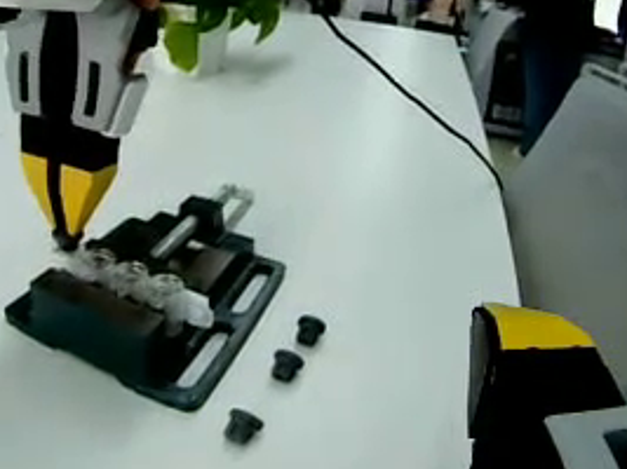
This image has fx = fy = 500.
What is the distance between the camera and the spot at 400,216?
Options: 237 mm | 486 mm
486 mm
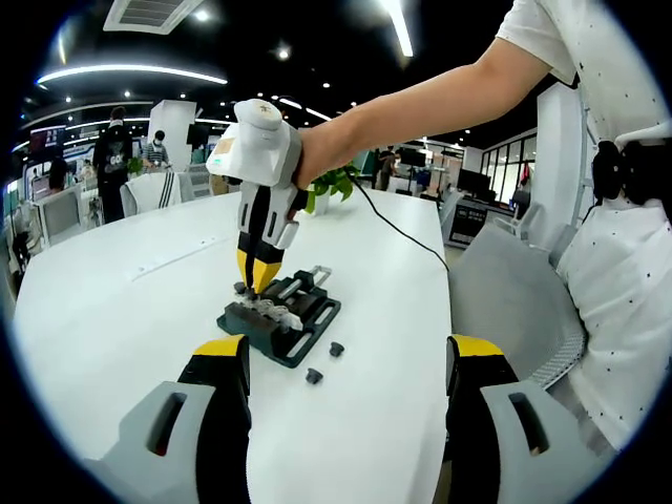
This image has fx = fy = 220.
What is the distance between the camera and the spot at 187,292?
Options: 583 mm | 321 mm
321 mm
